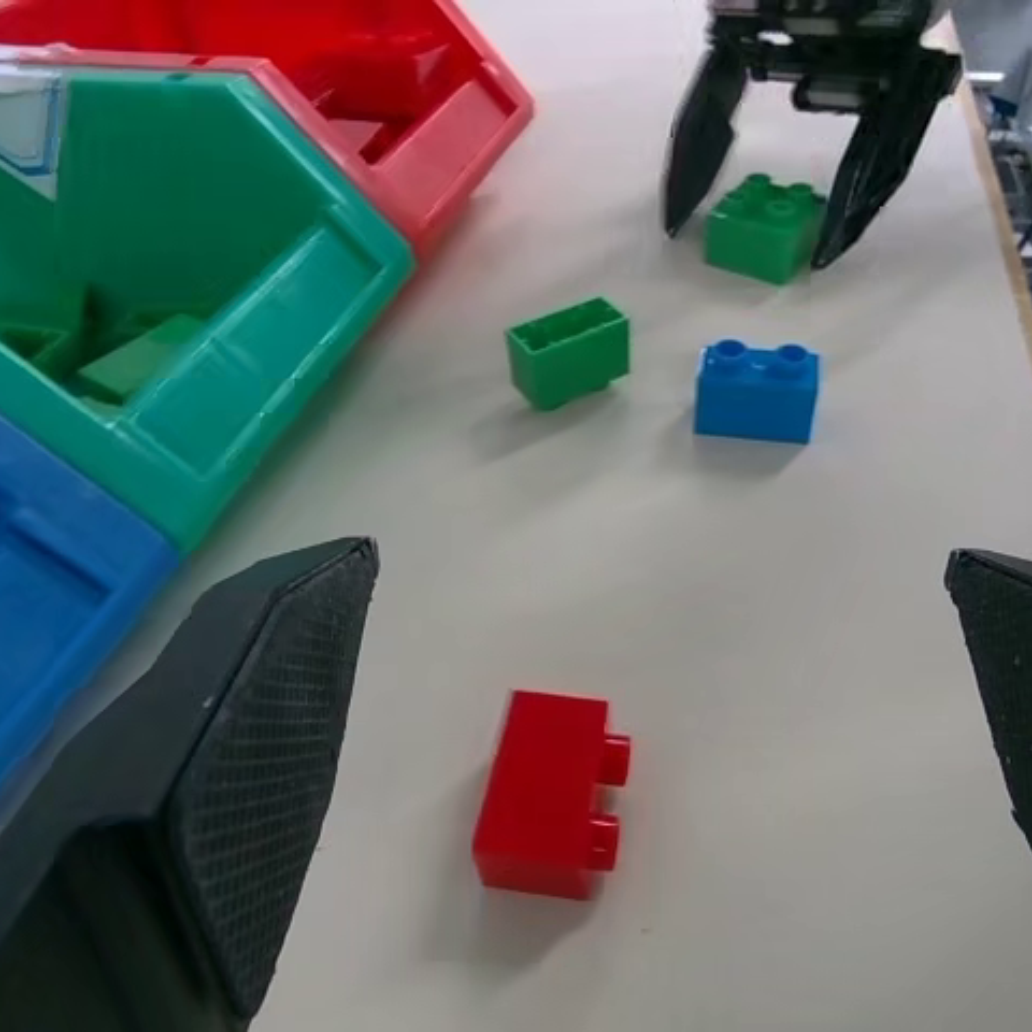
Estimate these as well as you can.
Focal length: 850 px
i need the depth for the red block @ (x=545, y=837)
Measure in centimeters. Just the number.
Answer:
14.8
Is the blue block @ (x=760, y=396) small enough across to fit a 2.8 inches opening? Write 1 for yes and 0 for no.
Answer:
1
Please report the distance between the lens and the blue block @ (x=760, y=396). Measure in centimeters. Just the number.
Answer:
23.2
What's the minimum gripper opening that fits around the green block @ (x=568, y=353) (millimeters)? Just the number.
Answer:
36
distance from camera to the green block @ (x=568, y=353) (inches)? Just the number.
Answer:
9.7
